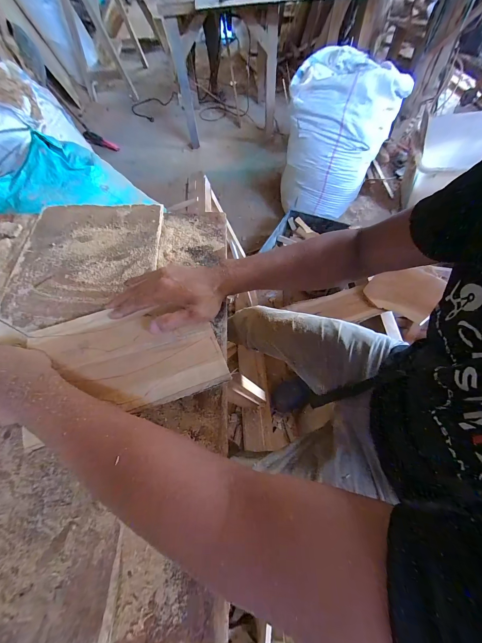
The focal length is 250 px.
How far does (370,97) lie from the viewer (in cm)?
99.8

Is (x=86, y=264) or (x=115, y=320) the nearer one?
(x=115, y=320)

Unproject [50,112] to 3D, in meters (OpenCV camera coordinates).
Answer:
(-0.827, -0.907, 1.118)

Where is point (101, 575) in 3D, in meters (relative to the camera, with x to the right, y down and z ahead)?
(-0.140, 0.256, 0.254)

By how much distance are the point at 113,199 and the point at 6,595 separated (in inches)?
48.54

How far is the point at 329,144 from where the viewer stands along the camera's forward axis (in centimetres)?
112.2

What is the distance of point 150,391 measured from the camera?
316 mm

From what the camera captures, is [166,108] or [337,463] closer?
[337,463]

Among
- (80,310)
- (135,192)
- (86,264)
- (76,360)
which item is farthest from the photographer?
(135,192)

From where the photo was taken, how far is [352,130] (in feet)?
3.52

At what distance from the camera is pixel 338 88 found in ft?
3.27

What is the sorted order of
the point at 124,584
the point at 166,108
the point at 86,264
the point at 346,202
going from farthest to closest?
the point at 166,108
the point at 346,202
the point at 86,264
the point at 124,584

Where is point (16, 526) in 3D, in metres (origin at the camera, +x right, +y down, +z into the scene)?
(-0.240, 0.220, 0.274)

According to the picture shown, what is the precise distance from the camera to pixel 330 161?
1174 mm

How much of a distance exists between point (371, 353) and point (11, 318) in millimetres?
660

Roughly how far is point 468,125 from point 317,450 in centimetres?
175.7

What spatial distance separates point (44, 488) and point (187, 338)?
232mm

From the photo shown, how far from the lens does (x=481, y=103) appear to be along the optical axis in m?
1.68

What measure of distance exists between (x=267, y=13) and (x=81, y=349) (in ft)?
6.00

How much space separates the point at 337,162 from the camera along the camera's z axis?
1.18 metres

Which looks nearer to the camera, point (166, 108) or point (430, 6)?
point (430, 6)

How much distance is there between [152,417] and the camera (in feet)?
1.09

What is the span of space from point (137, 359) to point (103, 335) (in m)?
0.06
